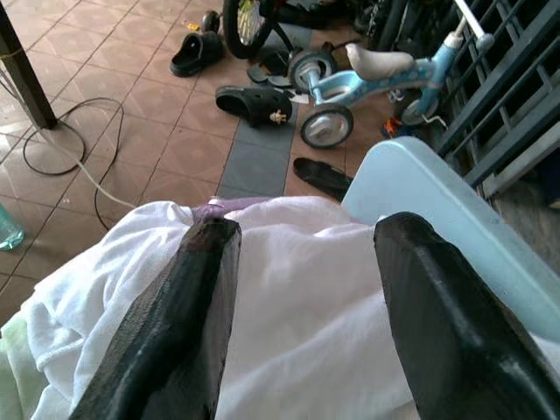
The distance between the lens and the white garment at x=298, y=307 is 7.8 in.
The depth gap between the spot at x=36, y=201 and the farther spot at x=451, y=136 is 7.6 in.
From the look of it, the spot at x=443, y=121 is 47.0 in from the camera.
The scene depth at the spot at x=339, y=127 is 42.7 in.
